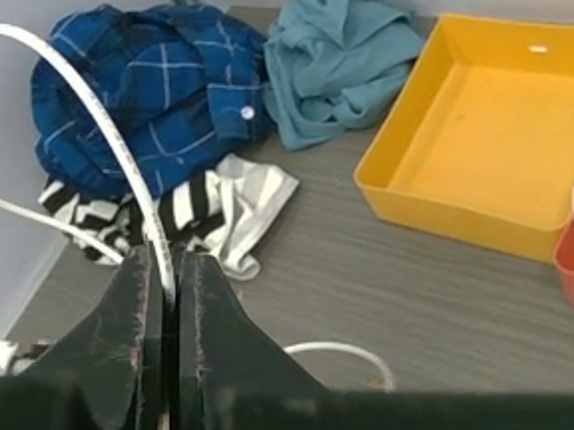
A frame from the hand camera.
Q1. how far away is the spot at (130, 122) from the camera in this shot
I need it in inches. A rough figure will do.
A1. 31

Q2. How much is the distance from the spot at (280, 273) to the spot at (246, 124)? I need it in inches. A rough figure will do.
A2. 6

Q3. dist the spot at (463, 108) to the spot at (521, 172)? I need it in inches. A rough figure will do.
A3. 4

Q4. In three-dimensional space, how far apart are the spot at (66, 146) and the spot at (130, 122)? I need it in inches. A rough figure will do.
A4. 3

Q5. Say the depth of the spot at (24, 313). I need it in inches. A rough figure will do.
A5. 33

